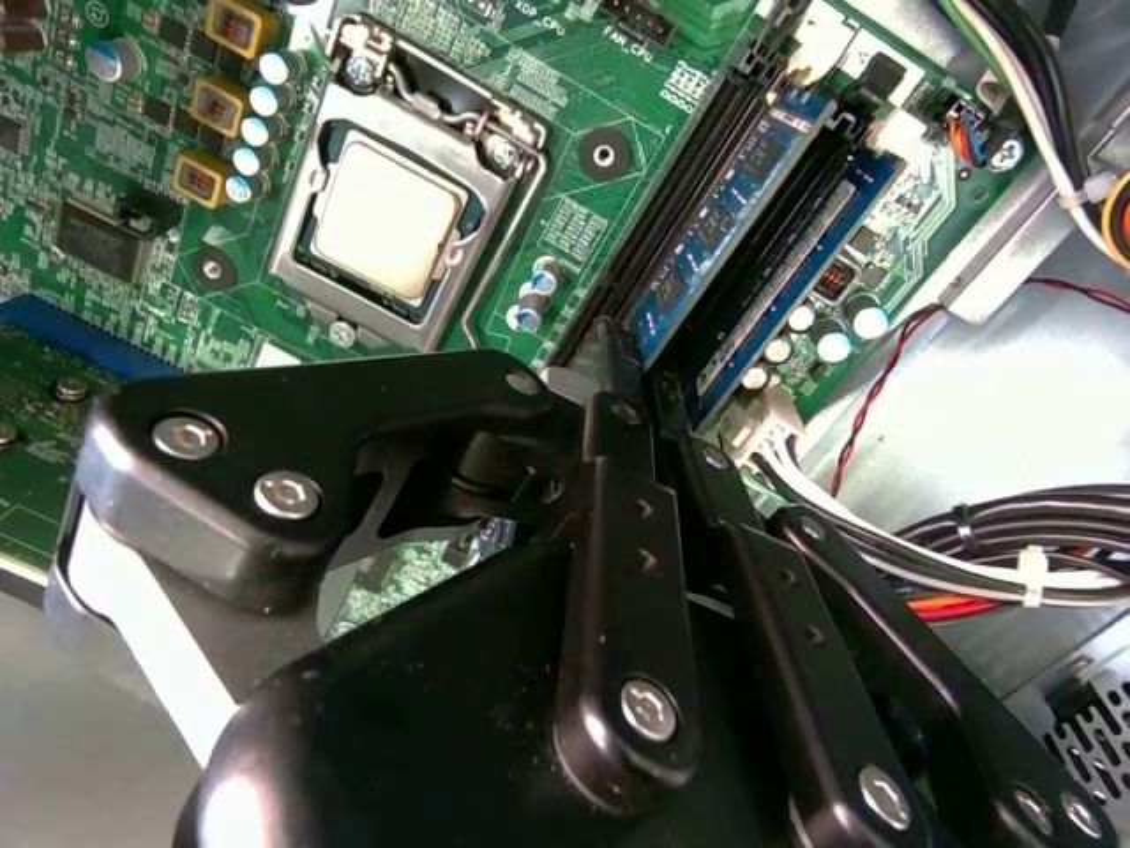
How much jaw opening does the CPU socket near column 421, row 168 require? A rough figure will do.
5 cm

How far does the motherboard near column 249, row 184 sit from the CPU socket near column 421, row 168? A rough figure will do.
4 cm

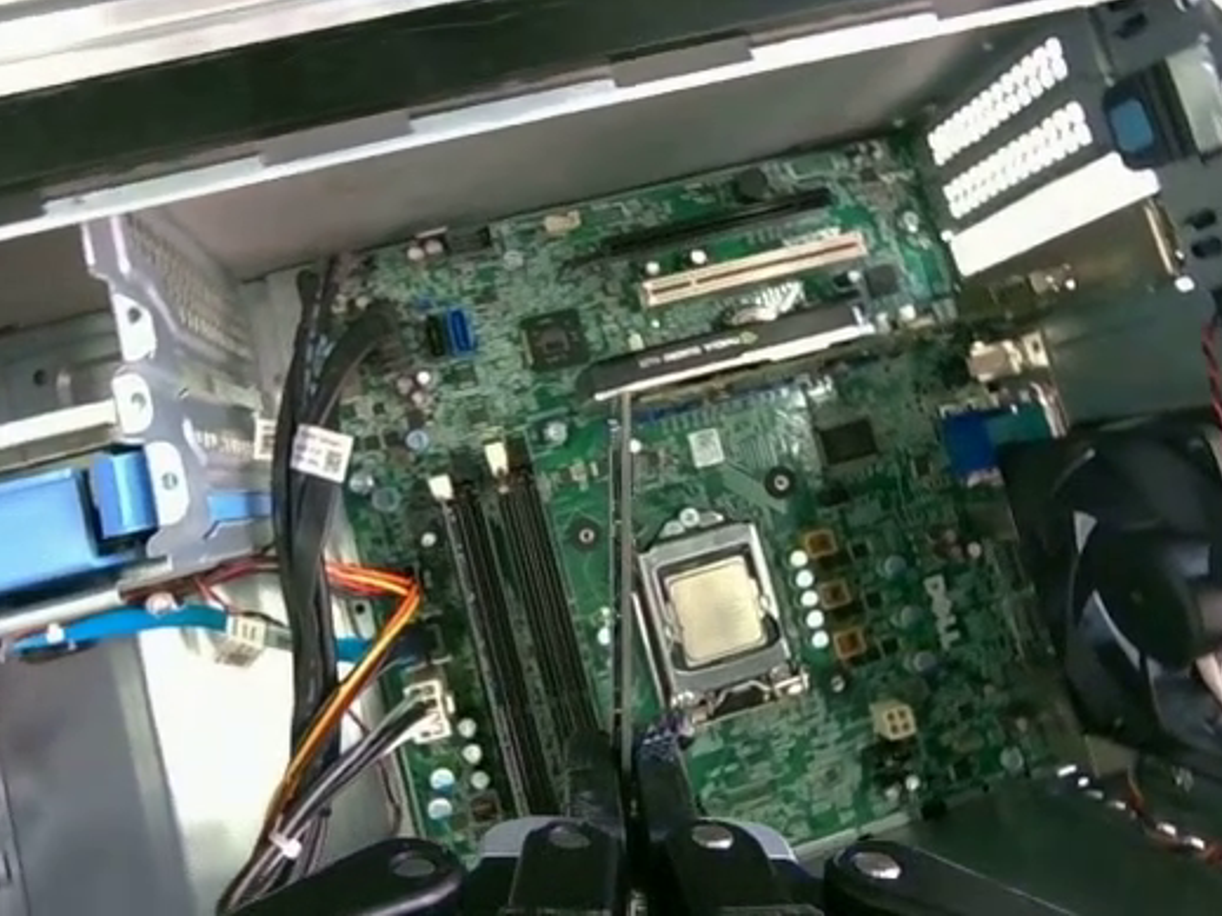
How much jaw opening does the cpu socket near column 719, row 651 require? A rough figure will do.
5 cm

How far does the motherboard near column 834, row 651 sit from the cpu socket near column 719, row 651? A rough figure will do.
4 cm

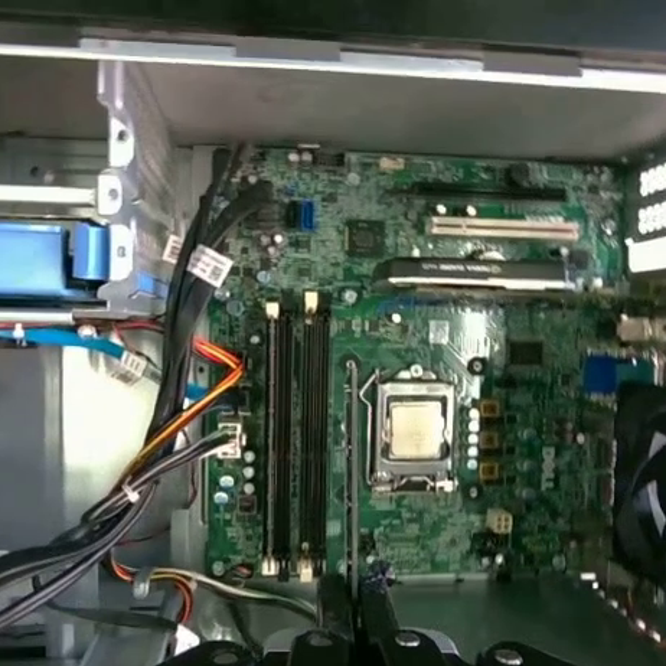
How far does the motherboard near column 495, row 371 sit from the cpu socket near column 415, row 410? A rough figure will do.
5 cm

